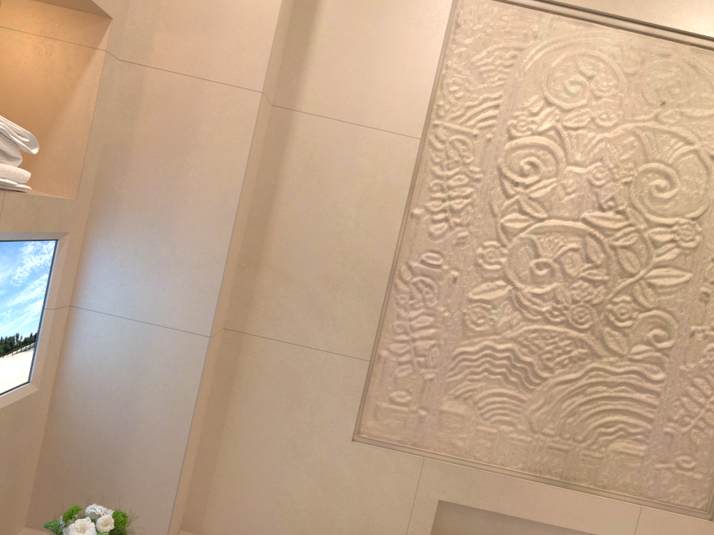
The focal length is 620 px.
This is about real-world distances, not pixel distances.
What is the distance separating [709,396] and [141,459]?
1.59m

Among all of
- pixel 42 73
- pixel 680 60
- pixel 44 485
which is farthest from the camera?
pixel 680 60

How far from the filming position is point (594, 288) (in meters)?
1.77

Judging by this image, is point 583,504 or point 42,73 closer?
point 42,73

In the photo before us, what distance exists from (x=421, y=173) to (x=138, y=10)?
0.85 meters

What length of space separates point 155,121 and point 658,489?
1735mm

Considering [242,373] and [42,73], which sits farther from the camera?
[242,373]

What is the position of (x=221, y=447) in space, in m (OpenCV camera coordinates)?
(-0.39, 0.51, 1.77)

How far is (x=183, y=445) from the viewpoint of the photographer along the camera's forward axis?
1613 mm

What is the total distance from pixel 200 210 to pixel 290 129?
1.15 feet

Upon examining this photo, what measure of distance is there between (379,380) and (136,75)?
3.43ft

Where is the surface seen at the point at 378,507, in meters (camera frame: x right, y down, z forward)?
(0.06, 0.69, 1.77)

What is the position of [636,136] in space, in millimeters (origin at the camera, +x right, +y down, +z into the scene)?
(789, -368, 1742)

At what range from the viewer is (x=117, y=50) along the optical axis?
1.54 metres

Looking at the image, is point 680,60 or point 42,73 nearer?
point 42,73

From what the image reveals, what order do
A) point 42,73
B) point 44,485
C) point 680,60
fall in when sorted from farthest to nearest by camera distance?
1. point 680,60
2. point 44,485
3. point 42,73

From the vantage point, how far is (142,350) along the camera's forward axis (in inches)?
63.0

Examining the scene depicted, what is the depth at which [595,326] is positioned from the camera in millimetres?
1772

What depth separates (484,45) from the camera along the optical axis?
1728 millimetres

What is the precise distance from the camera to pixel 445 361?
1.78 metres

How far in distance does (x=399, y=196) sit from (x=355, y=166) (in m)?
0.15

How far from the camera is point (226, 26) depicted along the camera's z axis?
1554 mm

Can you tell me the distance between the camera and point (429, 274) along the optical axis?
1763 millimetres
